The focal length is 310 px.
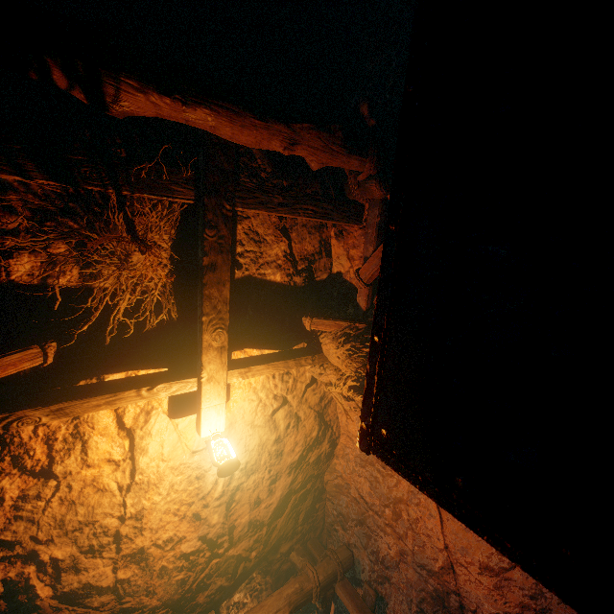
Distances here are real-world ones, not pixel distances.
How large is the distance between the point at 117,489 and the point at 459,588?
14.0 feet

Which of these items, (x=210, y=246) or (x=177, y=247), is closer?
(x=210, y=246)

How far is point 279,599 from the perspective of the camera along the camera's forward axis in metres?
4.46

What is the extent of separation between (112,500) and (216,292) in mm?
2567

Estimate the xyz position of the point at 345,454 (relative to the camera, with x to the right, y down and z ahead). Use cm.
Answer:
(68, 257, 536)

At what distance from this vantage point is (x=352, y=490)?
5.34 metres

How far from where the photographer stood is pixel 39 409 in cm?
246

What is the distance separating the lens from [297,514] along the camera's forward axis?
5.37 metres

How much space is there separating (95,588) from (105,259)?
143 inches

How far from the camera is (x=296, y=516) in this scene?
5.36m

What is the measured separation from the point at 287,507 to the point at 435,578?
2297 mm

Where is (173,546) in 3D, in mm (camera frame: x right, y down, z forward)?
(-1666, 2980, 3822)

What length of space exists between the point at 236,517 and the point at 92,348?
125 inches

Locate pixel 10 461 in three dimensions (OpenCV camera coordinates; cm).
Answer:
(-265, 138, 274)

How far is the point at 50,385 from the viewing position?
279cm

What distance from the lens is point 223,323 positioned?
3.17m

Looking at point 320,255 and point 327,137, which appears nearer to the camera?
point 327,137

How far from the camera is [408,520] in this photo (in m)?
4.42

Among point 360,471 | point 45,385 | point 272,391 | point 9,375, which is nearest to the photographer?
point 9,375

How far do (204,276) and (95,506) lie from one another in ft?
8.97

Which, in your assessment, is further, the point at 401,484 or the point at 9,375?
the point at 401,484

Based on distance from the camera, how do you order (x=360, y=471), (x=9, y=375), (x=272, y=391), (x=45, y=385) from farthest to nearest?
1. (x=360, y=471)
2. (x=272, y=391)
3. (x=45, y=385)
4. (x=9, y=375)

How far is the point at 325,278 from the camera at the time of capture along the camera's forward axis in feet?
14.8
